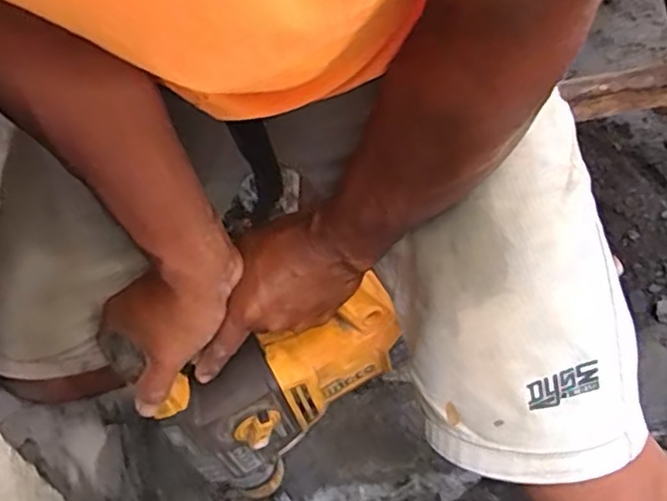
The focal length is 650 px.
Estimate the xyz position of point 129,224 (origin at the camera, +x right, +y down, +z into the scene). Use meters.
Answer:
(-0.127, -0.016, 0.436)

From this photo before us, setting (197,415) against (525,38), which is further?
(197,415)

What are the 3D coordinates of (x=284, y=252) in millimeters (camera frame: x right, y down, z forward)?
(-34, 2, 489)

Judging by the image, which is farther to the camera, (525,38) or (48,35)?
(48,35)

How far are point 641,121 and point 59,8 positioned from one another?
109.2 centimetres

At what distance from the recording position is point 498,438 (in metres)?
0.391

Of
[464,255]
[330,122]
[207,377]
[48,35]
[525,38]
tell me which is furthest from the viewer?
[207,377]

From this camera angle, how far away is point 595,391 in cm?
37.4

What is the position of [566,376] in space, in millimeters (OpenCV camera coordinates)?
(141, 76, 374)

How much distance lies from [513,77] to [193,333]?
316 mm

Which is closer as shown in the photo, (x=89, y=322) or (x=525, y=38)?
(x=525, y=38)

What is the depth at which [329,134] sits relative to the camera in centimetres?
47.0

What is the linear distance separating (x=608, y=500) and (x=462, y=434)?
97mm

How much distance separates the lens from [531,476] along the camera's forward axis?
381 mm

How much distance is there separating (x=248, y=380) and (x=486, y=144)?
1.184ft

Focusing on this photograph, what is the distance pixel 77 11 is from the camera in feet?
0.768

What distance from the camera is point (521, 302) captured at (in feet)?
1.233

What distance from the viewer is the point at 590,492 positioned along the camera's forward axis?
1.239 ft

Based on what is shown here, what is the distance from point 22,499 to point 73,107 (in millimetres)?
207

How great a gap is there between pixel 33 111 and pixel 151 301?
172mm

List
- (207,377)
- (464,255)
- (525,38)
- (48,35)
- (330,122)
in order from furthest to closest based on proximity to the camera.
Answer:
(207,377) → (330,122) → (464,255) → (48,35) → (525,38)

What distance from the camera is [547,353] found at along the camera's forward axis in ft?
1.224

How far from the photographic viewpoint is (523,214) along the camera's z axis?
1.217 ft
